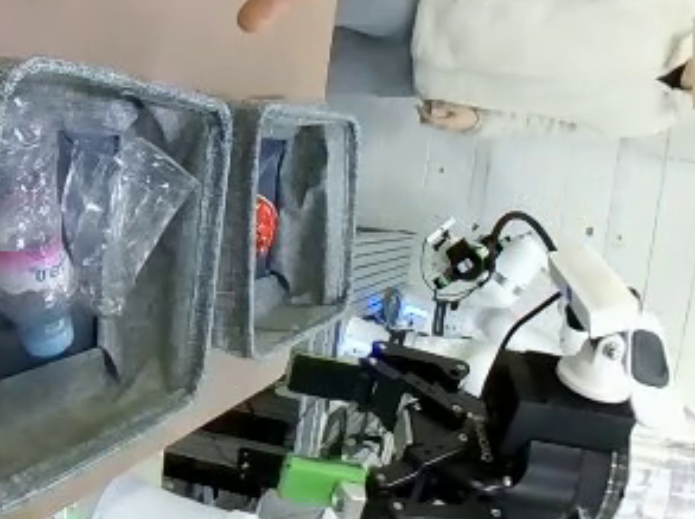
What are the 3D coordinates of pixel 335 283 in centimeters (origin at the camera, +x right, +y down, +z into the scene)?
(-1.3, 2.6, 96.3)

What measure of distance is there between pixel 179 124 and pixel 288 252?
371 millimetres

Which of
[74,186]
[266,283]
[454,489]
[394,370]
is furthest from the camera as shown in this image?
[266,283]

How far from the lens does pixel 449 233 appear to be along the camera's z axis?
1956mm

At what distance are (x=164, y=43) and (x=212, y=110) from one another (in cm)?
10.3

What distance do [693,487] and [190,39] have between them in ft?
1.683

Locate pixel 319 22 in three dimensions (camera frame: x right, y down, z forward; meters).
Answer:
(-0.031, -0.286, 1.013)

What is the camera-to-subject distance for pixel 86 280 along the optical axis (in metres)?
0.515

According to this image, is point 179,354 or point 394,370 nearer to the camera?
point 394,370

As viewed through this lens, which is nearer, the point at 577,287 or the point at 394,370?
the point at 577,287

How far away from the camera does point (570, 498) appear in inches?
16.16

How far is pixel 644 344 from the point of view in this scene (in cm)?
44.1

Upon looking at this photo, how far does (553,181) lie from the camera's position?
3.495 m

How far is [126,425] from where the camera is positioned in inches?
21.27

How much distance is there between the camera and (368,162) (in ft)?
12.080

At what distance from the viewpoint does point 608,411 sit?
40.4 centimetres

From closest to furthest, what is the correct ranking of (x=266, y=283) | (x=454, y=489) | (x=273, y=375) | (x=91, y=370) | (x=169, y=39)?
(x=454, y=489), (x=91, y=370), (x=169, y=39), (x=266, y=283), (x=273, y=375)

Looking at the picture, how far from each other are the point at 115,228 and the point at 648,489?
0.364m

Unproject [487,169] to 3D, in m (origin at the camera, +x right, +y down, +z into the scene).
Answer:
(0.588, -0.379, 3.561)

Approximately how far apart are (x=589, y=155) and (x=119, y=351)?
10.188ft

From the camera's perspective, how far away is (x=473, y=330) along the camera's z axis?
7.192 feet

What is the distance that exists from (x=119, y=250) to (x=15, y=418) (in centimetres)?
13.0

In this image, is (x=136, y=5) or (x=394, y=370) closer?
(x=394, y=370)
